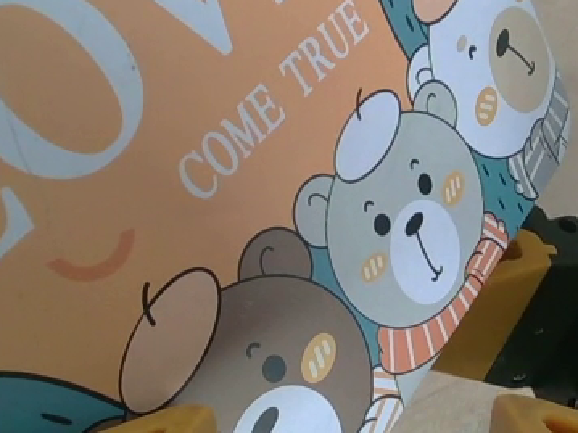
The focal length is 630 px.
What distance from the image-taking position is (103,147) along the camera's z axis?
0.284ft

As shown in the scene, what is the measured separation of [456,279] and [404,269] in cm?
1.7

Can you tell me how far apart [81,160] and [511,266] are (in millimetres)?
122

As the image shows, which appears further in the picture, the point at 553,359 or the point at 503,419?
the point at 553,359

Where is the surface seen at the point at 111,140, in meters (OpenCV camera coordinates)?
(-0.024, -0.010, 0.087)

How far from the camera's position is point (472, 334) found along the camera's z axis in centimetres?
18.1

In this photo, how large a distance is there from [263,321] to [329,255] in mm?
17

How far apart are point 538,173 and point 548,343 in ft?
0.209

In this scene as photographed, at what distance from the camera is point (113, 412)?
91mm

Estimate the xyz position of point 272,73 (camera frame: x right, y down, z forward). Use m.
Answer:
(-0.002, -0.023, 0.101)

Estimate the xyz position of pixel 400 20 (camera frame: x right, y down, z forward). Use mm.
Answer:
(21, -37, 116)

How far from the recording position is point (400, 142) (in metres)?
0.120

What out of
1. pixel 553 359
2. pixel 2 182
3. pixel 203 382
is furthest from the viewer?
pixel 553 359

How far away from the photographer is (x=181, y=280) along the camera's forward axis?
9.6cm

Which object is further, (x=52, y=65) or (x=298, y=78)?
(x=298, y=78)

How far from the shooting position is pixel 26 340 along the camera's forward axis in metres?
0.083

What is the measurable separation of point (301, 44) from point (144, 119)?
3.0 cm

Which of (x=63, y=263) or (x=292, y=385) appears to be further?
(x=292, y=385)

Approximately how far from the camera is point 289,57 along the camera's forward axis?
102mm

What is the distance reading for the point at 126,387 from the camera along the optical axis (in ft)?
0.303

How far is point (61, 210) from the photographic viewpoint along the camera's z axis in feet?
0.276

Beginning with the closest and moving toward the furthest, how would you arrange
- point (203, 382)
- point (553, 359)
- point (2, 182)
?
point (2, 182), point (203, 382), point (553, 359)

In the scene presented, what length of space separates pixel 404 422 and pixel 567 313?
0.087 meters
